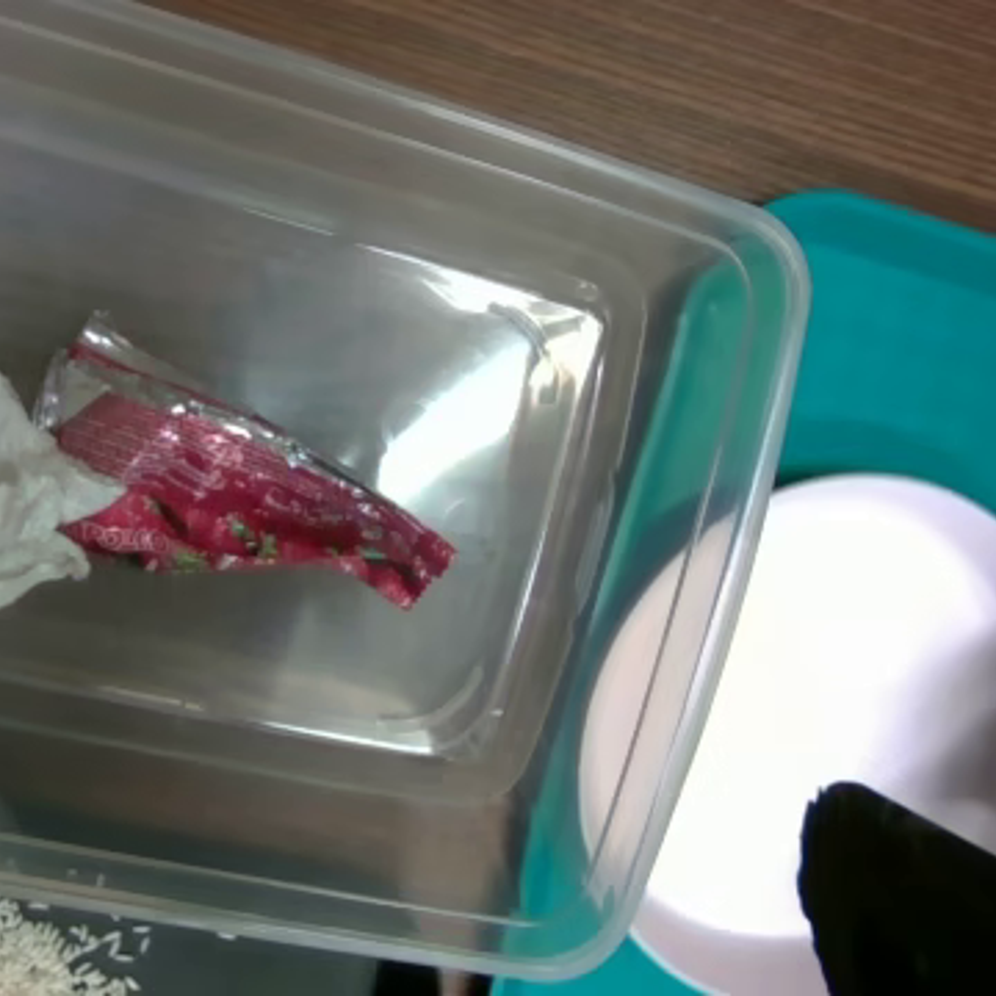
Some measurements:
For the fingers to line up with the red wrapper located at [239, 502], the hand should shift 4.0 centimeters left.
The approach depth from the fingertips to the red wrapper located at [239, 502] is about 16.2 centimeters.
